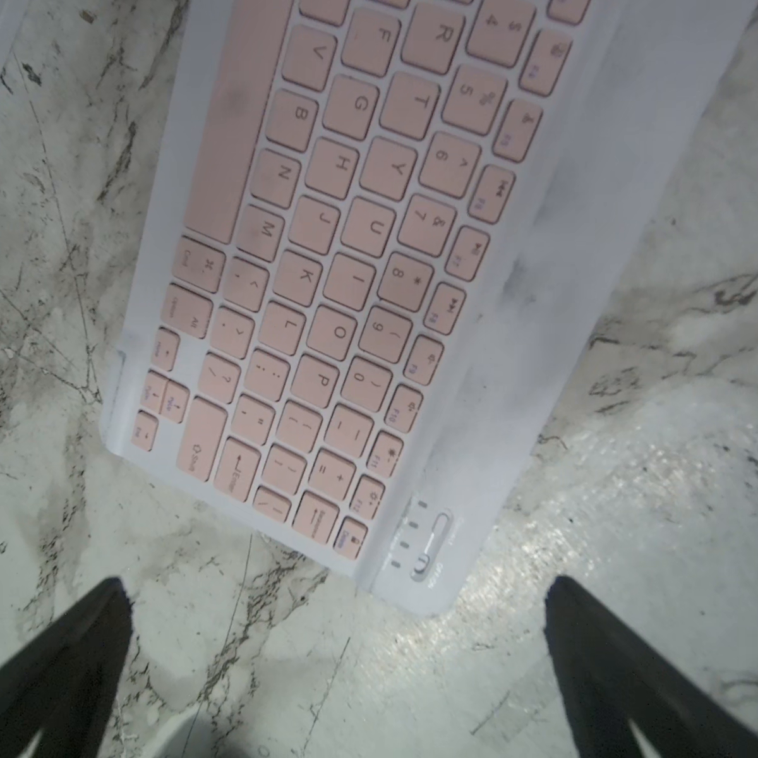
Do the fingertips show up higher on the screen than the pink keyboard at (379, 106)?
No

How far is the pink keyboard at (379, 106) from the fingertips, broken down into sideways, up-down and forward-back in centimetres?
Right by 1.1 centimetres, up by 9.8 centimetres, forward by 9.5 centimetres

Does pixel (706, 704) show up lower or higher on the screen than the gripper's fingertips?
Lower

